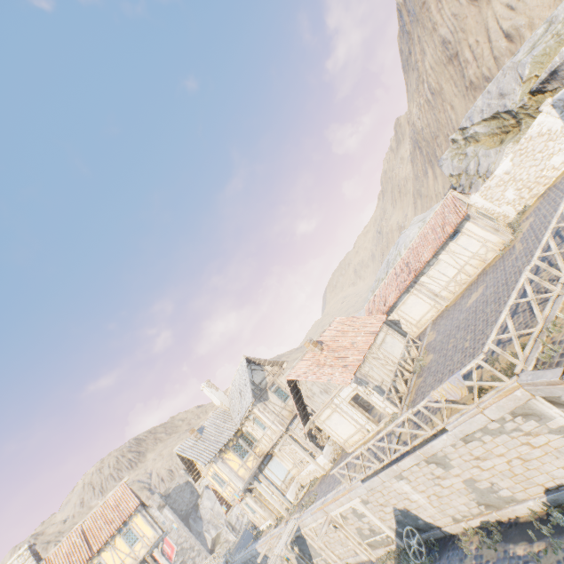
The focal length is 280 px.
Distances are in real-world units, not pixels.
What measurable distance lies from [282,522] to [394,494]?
12723 millimetres

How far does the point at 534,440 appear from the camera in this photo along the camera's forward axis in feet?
27.3

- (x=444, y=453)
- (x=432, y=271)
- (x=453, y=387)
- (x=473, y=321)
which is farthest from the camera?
(x=432, y=271)

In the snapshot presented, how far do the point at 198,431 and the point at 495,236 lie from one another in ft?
87.6

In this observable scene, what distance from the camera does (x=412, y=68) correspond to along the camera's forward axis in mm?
67686

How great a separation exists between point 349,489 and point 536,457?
8563 mm

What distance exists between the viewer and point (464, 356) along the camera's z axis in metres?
12.5

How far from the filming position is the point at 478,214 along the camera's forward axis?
60.1 feet

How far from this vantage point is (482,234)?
699 inches

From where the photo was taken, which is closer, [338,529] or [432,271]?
[338,529]

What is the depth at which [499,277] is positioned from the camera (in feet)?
48.9

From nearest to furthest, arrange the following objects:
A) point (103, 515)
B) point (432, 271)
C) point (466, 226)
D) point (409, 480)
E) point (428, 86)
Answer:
1. point (409, 480)
2. point (466, 226)
3. point (432, 271)
4. point (103, 515)
5. point (428, 86)

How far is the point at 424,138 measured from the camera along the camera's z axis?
61.2 metres

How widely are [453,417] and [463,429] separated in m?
0.40

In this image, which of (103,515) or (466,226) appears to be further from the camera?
(103,515)

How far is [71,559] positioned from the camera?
22.1 meters

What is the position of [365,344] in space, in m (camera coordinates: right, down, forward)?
(5.26, 3.94, 17.92)

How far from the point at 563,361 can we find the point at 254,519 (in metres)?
30.2

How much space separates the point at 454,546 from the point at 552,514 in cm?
435

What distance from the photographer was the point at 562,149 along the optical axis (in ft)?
54.9

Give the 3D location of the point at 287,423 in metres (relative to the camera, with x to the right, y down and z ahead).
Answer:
(0.39, 10.52, 21.10)

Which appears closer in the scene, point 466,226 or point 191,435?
point 466,226

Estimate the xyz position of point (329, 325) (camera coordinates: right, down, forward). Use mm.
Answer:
(3691, 3440, 22310)
